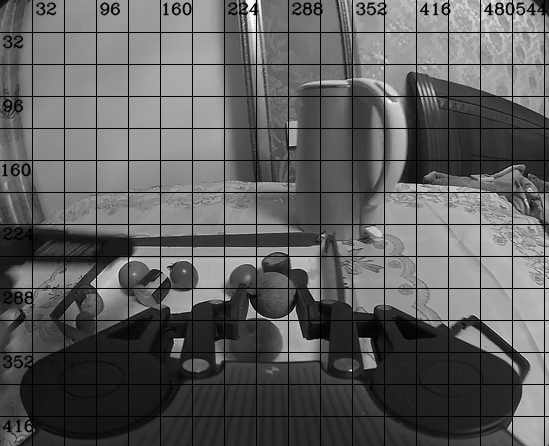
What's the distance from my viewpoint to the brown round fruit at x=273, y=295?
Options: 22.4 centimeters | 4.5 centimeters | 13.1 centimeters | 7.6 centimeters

13.1 centimeters

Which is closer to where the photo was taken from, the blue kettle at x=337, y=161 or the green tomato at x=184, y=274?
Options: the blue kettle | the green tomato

the green tomato

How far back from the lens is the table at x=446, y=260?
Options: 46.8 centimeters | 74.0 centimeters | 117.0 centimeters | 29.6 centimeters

29.6 centimeters

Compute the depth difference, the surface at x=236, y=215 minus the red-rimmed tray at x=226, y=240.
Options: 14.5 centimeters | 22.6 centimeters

14.5 centimeters

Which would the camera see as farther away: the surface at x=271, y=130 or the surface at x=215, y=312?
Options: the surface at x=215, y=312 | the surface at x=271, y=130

the surface at x=271, y=130

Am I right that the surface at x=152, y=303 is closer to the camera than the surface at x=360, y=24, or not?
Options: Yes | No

Yes

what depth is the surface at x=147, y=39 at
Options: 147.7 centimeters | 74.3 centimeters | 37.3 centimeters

74.3 centimeters

